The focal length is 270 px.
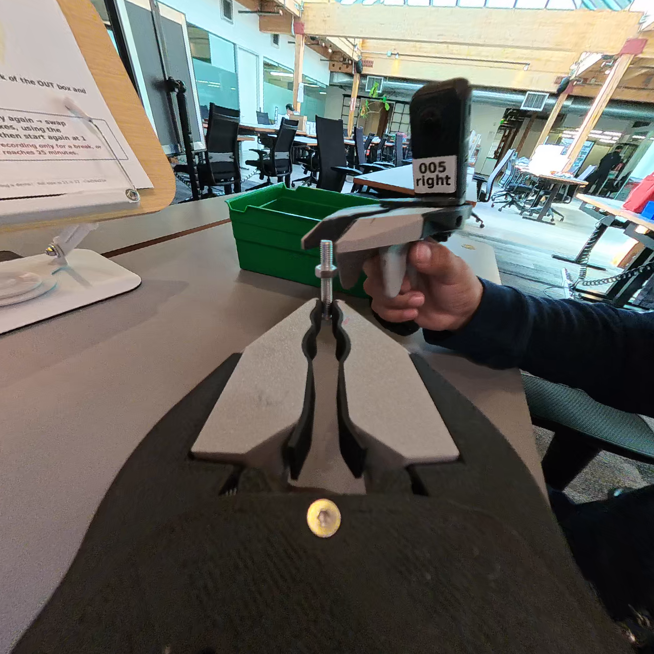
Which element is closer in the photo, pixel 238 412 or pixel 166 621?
pixel 166 621

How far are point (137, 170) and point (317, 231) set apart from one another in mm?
269

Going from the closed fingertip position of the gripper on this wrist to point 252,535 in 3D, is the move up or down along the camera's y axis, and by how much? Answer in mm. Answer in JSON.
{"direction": "down", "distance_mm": 51}

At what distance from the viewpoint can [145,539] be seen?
1.98 inches

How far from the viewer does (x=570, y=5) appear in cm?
473.7

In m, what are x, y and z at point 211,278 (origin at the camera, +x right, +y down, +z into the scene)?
(-0.171, -0.071, 0.404)

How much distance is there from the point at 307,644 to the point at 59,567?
189 millimetres

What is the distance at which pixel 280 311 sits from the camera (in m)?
0.36

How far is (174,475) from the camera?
60 mm

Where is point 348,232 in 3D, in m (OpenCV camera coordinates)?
(0.012, -0.053, 0.154)

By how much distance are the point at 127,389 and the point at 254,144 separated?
5813 mm

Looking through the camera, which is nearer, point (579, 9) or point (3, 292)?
point (3, 292)

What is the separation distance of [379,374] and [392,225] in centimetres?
11.1

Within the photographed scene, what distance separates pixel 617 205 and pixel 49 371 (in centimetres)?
393.2

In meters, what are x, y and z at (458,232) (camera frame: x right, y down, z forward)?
(1.777, -1.276, 3.704)

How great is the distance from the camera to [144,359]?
26.2 centimetres

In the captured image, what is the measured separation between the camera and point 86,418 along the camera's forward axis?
20.7 centimetres

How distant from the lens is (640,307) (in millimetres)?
2148

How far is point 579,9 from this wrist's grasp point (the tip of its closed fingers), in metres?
7.81

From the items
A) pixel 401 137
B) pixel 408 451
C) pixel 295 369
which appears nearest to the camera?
pixel 408 451

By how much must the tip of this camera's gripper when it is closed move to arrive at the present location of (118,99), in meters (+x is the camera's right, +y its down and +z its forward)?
(-0.226, -0.232, 0.146)

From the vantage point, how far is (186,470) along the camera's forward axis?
2.39 inches

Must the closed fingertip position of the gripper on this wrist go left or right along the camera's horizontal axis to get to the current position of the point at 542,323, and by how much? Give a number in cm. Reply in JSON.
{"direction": "right", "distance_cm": 21.5}

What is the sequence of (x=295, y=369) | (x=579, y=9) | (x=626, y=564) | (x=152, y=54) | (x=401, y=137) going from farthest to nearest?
(x=579, y=9) > (x=401, y=137) > (x=152, y=54) > (x=626, y=564) > (x=295, y=369)

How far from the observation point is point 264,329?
0.32 metres

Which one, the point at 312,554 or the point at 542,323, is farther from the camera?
the point at 542,323

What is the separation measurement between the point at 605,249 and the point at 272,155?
4609mm
